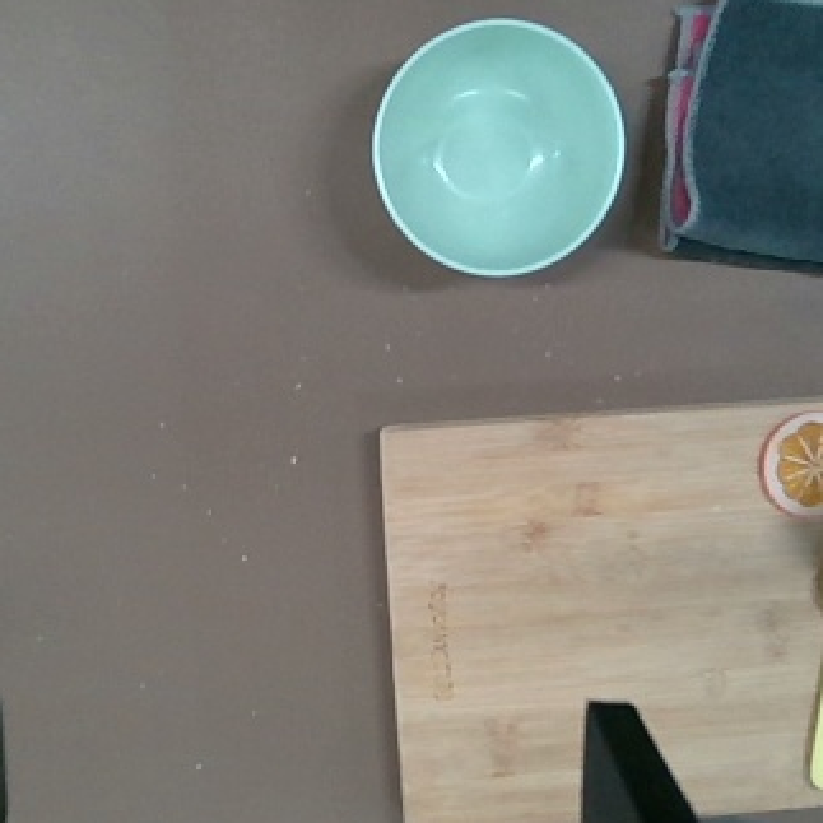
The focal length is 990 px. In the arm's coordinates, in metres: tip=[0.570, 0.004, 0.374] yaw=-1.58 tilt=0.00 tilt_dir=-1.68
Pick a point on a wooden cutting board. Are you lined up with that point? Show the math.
Wooden cutting board: at (602, 554)
Where the gripper would land: (340, 395)
Error right in the picture ≈ 0.143 m
Error up in the picture ≈ -0.090 m
Picture right, in the arm's axes = (cos(yaw), sin(yaw)) = (cos(-1.58), sin(-1.58)) = (-0.009, -1.000)
Picture up, in the arm's axes = (-sin(yaw), cos(yaw)) = (1.000, -0.009)
Move = error right × picture right + error up × picture up = 0.143 × (-0.009, -1.000) + (-0.090) × (1.000, -0.009) = (-0.091, -0.142) m
Goal = tip + move = (0.570, 0.004) + (-0.091, -0.142) = (0.479, -0.138) m
Length of the move = √((-0.091)² + (-0.142)²) = 0.169 m
Lined up (within 0.02 m)? 0.169 ≥ 0.02, so no
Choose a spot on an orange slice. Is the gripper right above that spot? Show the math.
Orange slice: at (811, 465)
Where the gripper would land: (340, 395)
Error right in the picture ≈ 0.254 m
Error up in the picture ≈ -0.042 m
Picture right, in the arm's axes = (cos(yaw), sin(yaw)) = (cos(-1.58), sin(-1.58)) = (-0.009, -1.000)
Picture up, in the arm's axes = (-sin(yaw), cos(yaw)) = (1.000, -0.009)
Move = error right × picture right + error up × picture up = 0.254 × (-0.009, -1.000) + (-0.042) × (1.000, -0.009) = (-0.044, -0.254) m
Goal = tip + move = (0.570, 0.004) + (-0.044, -0.254) = (0.526, -0.250) m
Length of the move = √((-0.044)² + (-0.254)²) = 0.258 m
Lined up (within 0.02 m)? 0.258 ≥ 0.02, so no
